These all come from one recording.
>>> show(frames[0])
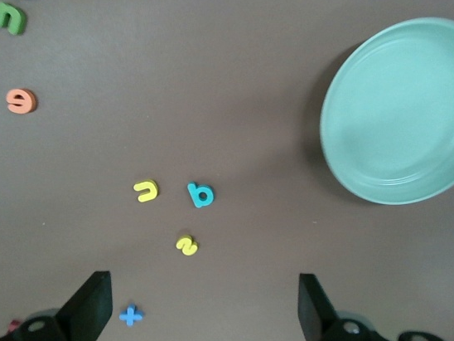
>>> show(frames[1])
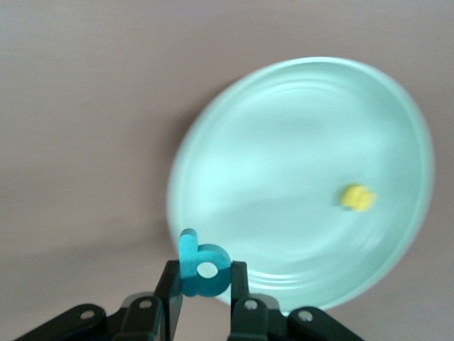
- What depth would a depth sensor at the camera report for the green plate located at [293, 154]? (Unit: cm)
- 24.3 centimetres.
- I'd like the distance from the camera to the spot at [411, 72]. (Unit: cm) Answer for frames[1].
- 24.6 centimetres.
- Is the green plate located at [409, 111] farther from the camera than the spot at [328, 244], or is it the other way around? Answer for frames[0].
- The spot at [328, 244].
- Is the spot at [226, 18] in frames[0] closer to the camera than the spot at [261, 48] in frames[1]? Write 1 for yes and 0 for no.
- 0
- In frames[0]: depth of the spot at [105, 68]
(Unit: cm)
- 33.4 centimetres.
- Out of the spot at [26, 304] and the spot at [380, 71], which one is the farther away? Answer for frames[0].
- The spot at [26, 304].
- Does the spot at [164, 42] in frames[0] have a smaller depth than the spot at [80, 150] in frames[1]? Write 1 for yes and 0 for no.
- 0
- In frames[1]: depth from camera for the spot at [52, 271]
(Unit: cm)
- 24.0 centimetres.
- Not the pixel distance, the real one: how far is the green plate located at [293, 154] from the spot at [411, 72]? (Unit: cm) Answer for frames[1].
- 11.4 centimetres.
